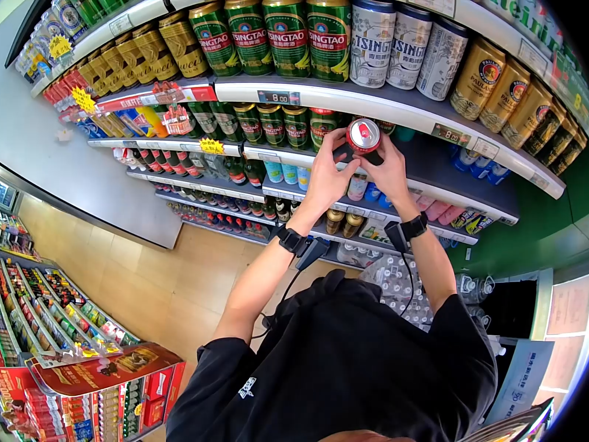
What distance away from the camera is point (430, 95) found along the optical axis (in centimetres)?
30.7

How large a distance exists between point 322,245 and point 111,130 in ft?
2.857

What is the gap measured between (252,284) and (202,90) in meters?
0.399

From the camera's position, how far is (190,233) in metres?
1.808

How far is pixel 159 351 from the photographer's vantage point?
4.278ft

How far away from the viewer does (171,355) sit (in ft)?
4.353

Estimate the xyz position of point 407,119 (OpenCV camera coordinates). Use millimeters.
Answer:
(204, -174, 337)

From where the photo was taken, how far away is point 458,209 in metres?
0.613

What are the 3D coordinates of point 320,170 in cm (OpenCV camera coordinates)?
(4.8, -9.0, 40.1)

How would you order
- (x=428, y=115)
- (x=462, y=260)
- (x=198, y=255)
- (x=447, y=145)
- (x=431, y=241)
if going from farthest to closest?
(x=198, y=255) → (x=462, y=260) → (x=447, y=145) → (x=431, y=241) → (x=428, y=115)

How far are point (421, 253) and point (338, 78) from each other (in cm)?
37.2

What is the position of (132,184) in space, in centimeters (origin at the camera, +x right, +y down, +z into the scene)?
(-98.8, -23.1, 113.3)

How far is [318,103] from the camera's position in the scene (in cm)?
36.4

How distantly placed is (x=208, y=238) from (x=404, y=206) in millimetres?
1611

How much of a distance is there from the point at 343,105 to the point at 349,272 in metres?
1.459

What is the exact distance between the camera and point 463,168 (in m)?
0.499

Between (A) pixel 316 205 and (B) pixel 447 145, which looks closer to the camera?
(A) pixel 316 205

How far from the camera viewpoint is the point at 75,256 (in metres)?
1.697

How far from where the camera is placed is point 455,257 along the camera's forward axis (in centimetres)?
103.1

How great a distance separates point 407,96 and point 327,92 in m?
0.149

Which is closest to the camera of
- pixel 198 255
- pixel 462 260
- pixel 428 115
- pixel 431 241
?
pixel 428 115

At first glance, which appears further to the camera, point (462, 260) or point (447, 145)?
point (462, 260)
